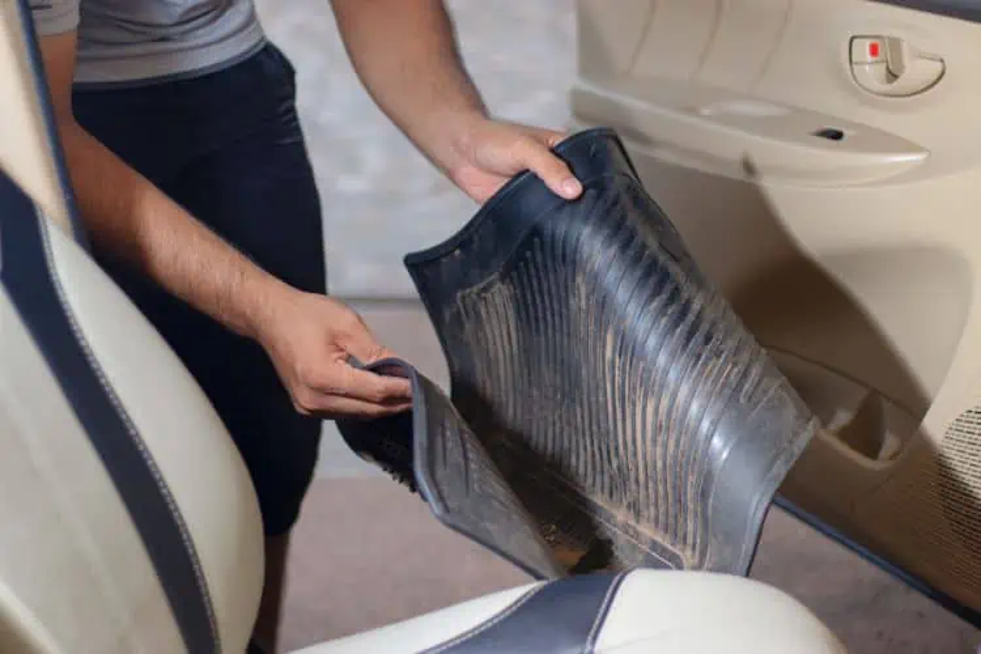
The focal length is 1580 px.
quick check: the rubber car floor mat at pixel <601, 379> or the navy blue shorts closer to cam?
The rubber car floor mat, it seems.

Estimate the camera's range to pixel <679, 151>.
I'd estimate 1.92 m.

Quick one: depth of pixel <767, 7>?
Looks like 1.81 m.

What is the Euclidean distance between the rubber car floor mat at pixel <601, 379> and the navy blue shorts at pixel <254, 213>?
Best guess: 0.50 m.

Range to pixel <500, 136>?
1.63 m from the camera.

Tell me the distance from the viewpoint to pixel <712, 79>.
Roughly 1.90 m.

